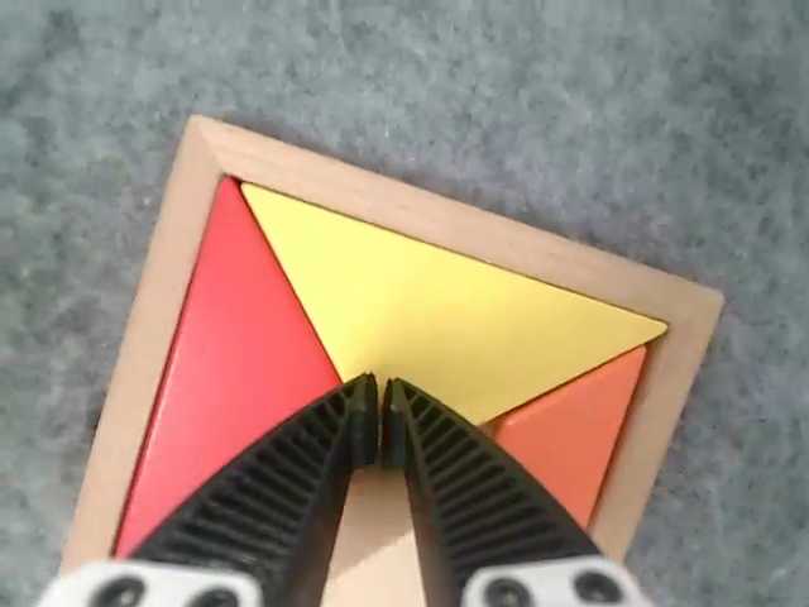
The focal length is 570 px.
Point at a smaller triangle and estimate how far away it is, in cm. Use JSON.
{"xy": [560, 435], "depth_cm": 13.5}
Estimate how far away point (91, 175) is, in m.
0.134
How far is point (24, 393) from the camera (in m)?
0.139
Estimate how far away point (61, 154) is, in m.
0.133
